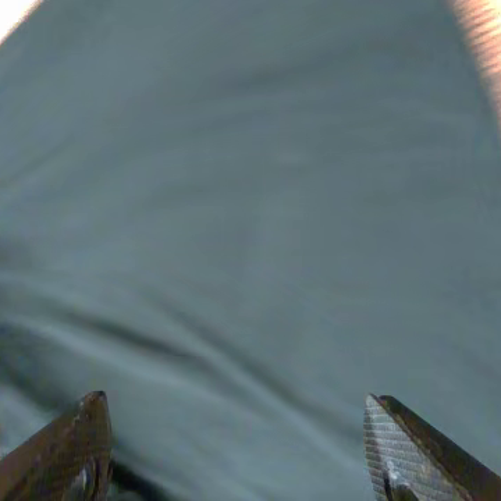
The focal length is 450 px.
(1) Left or right of the gripper: the dark fabric at (201, 223)?
Solution: Left.
(2) Given the gripper's current pointing direction, how far ahead of the fingertips is the dark fabric at (201, 223)? (Unit: cm)
Solution: ~19.9 cm.
